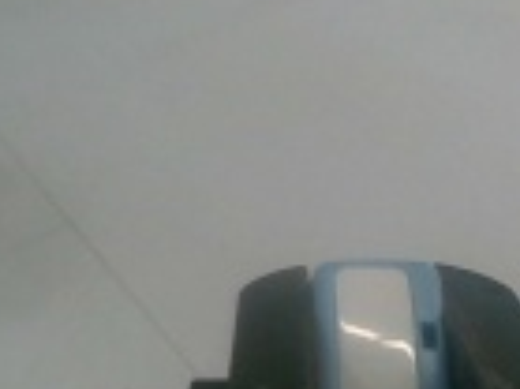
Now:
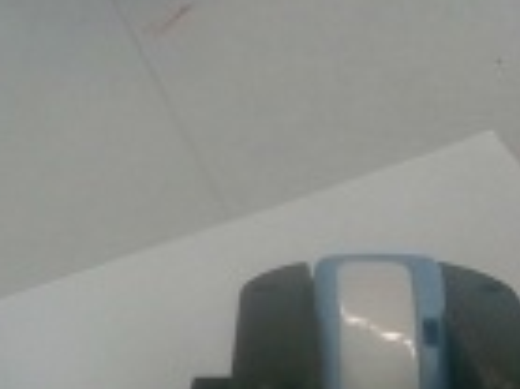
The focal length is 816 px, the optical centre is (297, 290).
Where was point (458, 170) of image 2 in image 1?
out of view
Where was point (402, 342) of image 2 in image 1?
moved
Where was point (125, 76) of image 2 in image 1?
out of view
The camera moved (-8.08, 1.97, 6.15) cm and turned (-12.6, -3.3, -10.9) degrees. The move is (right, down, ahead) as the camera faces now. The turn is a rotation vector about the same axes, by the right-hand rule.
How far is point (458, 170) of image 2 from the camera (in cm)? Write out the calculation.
In image 1: out of view, so can't triangulate
Depth ~ 16.5 cm
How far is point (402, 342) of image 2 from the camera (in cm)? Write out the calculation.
In image 1: it moved, so can't triangulate
Depth ~ 8.7 cm
